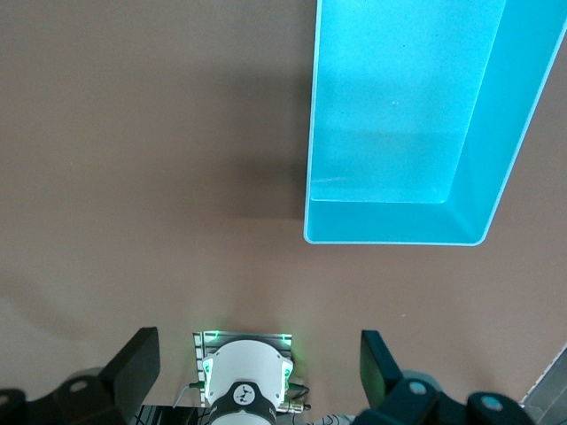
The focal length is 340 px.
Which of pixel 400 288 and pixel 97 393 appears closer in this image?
pixel 97 393

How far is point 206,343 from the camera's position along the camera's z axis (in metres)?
0.694

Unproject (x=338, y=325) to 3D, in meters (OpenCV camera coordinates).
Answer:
(0.104, 0.218, 0.669)

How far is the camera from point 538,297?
24.85 inches

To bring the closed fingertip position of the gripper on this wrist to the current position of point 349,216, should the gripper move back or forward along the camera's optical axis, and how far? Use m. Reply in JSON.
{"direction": "forward", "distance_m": 0.332}

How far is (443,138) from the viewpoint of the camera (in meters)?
0.479

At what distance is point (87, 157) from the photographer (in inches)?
19.36

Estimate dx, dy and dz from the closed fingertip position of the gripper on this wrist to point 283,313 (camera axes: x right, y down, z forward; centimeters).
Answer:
(0.6, 13.1, 48.9)

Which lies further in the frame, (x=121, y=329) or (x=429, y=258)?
(x=121, y=329)

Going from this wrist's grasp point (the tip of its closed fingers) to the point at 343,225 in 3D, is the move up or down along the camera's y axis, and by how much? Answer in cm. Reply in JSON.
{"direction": "up", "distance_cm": 4.4}

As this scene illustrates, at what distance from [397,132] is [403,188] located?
8.9cm

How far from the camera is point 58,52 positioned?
1.386 feet

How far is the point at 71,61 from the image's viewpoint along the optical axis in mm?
428

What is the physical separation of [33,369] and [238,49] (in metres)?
0.790

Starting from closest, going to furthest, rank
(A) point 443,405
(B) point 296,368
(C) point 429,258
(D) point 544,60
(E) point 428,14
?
(A) point 443,405, (D) point 544,60, (E) point 428,14, (C) point 429,258, (B) point 296,368

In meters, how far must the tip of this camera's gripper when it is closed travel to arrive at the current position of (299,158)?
0.360

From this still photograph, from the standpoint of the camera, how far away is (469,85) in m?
0.443

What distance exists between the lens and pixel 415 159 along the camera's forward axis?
49.6 centimetres

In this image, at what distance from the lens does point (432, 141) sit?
0.482 m

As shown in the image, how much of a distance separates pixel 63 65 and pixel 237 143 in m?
0.238

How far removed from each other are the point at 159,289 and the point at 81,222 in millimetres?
174

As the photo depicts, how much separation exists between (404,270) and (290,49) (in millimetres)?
406

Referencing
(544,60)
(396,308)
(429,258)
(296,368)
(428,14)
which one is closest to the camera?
(544,60)

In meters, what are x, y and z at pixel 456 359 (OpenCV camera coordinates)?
(0.364, 0.311, 0.724)

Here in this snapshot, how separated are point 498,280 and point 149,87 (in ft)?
2.133

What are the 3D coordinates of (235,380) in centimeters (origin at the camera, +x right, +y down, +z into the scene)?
(-9.1, 30.0, 61.5)

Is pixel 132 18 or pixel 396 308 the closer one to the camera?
pixel 132 18
